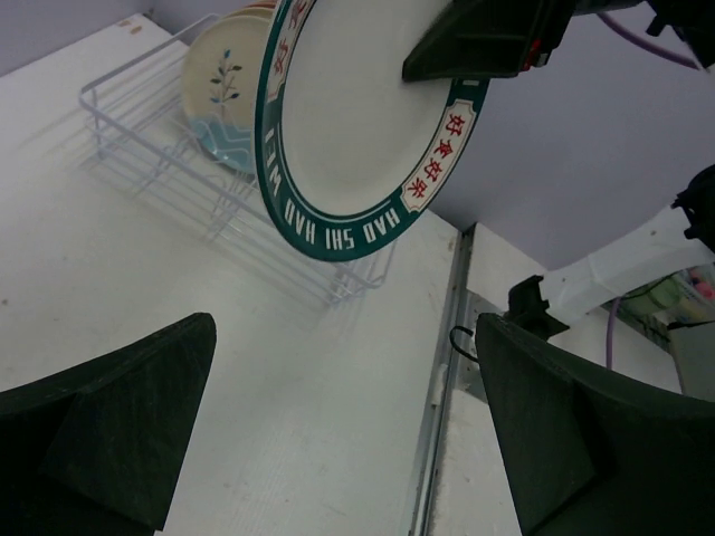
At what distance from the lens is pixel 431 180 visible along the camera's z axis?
1.035 feet

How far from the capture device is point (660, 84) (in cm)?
66.4

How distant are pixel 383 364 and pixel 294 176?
16.99 inches

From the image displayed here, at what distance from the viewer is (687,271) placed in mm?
1056

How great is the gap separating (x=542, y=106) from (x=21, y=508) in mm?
819

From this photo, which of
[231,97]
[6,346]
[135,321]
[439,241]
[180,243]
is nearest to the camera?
[6,346]

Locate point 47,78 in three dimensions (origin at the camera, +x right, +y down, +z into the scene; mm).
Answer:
(-421, -262, 579)

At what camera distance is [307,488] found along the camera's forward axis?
18.76 inches

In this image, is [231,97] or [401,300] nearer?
[231,97]

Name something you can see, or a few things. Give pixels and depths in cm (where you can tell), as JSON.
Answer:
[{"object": "rack", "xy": [146, 134]}, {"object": "cream plate", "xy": [225, 73], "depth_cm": 58.7}]

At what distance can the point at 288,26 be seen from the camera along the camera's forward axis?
0.542ft

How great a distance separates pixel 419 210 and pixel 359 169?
0.061 m

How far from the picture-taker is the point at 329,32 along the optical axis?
0.203 meters

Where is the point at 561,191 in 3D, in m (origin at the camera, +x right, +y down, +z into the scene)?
(0.383, -0.157, 0.828)

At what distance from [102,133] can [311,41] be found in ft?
1.668

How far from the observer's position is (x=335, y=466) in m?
0.505

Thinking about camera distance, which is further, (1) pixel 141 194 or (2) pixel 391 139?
(1) pixel 141 194

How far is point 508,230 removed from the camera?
91.6cm
